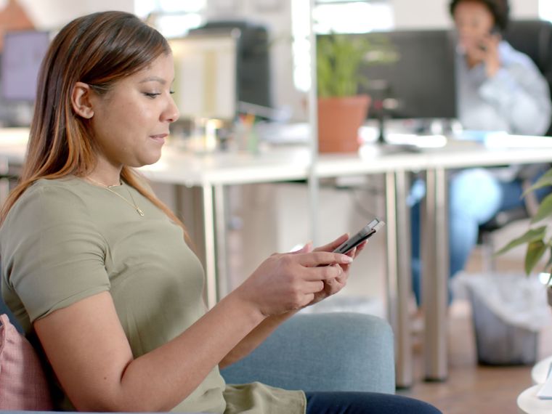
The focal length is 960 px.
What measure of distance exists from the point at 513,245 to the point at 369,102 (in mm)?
1895

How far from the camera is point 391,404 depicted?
1370 mm

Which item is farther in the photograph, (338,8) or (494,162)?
(338,8)

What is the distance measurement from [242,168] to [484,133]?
1.58 meters

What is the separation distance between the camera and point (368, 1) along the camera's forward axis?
6218 mm

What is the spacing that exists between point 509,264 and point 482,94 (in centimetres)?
141

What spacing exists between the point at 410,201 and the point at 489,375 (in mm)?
835

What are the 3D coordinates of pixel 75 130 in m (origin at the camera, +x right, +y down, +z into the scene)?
(-0.26, -0.10, 1.23)

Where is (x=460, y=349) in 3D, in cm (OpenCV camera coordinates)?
(67, 52, 348)

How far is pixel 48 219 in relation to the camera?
1.14 meters

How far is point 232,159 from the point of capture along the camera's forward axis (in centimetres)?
299

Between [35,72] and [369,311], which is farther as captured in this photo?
[35,72]

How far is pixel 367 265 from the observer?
12.0 feet

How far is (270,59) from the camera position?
13.0 ft

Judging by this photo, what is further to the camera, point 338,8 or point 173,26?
point 173,26

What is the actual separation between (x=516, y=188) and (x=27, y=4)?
19.2 ft

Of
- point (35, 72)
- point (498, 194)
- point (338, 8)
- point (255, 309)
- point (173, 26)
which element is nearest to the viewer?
point (255, 309)

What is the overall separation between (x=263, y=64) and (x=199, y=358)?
290cm

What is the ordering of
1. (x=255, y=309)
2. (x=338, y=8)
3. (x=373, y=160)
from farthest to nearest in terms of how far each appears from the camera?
(x=338, y=8) → (x=373, y=160) → (x=255, y=309)

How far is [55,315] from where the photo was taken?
1099 millimetres

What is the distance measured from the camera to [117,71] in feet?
3.96

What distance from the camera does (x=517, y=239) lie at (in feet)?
5.61

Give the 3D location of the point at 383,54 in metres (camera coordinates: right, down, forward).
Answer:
(0.40, -0.56, 3.54)
